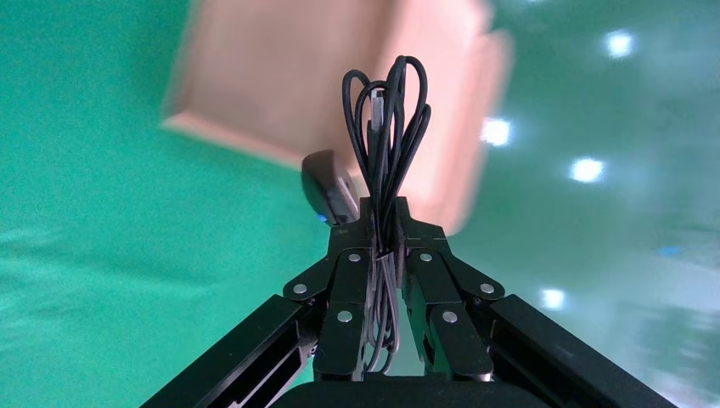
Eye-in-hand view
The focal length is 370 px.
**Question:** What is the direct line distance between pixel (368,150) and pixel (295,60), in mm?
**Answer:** 280 millimeters

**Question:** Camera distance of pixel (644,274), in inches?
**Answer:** 32.7 inches

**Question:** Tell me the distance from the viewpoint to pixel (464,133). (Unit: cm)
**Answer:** 51.0 centimeters

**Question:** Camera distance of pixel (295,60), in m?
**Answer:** 0.383 meters

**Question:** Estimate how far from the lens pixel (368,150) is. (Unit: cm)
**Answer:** 14.6 centimeters

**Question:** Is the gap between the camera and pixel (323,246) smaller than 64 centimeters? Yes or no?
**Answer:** yes

